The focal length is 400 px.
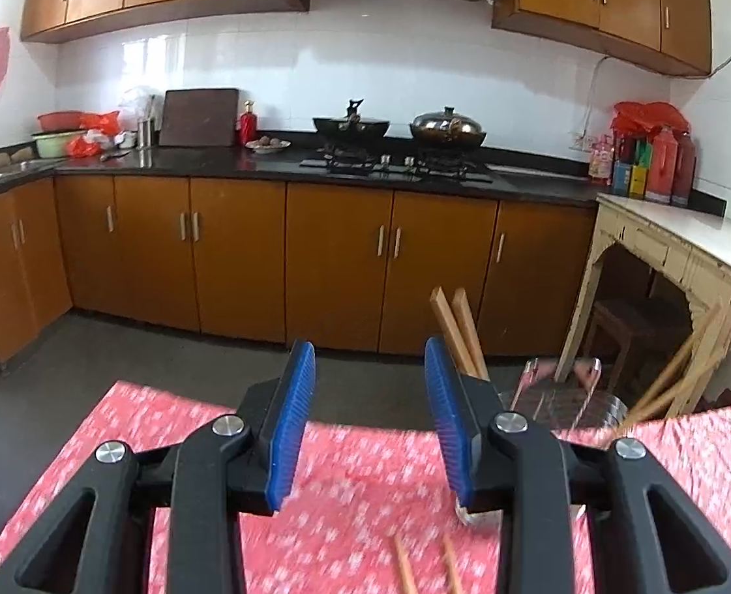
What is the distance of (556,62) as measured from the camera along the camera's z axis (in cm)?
155.1

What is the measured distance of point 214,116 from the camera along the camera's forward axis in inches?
65.79

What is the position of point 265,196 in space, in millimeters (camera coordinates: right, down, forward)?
(-350, -345, 1344)

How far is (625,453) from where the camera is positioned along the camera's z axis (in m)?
0.07

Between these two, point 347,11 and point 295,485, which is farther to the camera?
point 347,11

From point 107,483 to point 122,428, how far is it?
43.0 centimetres

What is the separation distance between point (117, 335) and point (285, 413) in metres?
1.81

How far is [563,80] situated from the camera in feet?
5.20

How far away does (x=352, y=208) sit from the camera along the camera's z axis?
4.438ft

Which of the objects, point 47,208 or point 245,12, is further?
point 245,12

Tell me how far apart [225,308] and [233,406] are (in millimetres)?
437

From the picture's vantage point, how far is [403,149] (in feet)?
5.34

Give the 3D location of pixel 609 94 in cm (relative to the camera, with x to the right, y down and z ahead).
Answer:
(125.9, -99.5, 159.1)

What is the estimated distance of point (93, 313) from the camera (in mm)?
1656

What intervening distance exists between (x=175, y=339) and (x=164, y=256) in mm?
373

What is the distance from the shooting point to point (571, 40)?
4.612ft

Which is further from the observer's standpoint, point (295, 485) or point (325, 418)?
point (325, 418)

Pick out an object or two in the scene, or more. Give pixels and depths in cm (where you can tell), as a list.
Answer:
- stove [399, 163]: 147.7 cm
- holder [562, 404]
